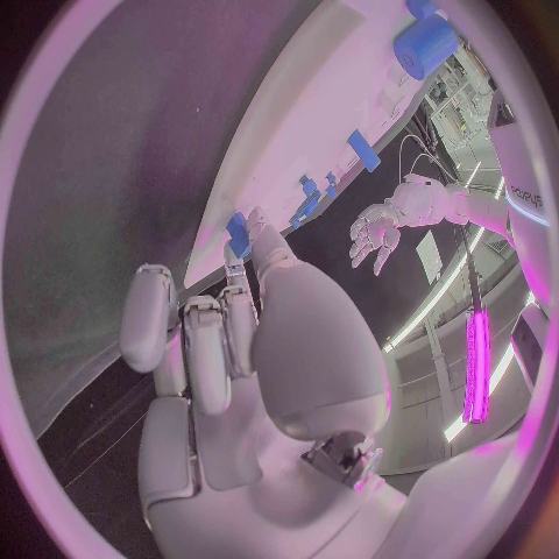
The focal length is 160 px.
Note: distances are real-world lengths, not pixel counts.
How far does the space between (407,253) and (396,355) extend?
2.073 m

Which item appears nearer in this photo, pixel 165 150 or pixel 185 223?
pixel 165 150

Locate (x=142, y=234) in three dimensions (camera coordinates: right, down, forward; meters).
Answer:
(-0.076, -0.021, 0.071)

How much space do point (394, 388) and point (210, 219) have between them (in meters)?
3.260

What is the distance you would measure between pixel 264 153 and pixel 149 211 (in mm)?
67

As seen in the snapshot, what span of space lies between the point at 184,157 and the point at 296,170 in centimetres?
9.0

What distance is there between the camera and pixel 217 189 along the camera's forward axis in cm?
9.0

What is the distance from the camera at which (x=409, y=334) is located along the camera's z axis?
2.102m

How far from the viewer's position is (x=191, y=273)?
15.6 centimetres

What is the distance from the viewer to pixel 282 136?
0.230 ft

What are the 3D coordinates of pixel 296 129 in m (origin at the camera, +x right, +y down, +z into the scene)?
(0.012, -0.067, 0.072)

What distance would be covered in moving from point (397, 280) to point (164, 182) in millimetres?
1361

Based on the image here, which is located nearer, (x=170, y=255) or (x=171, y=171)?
(x=171, y=171)

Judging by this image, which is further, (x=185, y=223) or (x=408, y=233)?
(x=408, y=233)

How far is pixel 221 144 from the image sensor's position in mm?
69

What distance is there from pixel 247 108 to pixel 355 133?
124 millimetres

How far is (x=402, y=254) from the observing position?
0.950 m

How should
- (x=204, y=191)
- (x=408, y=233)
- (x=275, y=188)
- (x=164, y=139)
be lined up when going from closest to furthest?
(x=164, y=139) < (x=204, y=191) < (x=275, y=188) < (x=408, y=233)

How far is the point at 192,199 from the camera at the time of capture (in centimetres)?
8.6

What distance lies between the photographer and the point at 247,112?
0.200 ft

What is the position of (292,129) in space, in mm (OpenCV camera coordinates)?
(10, -65, 70)

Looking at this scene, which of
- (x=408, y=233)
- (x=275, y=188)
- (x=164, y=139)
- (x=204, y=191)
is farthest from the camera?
(x=408, y=233)

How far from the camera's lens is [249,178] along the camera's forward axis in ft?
0.275
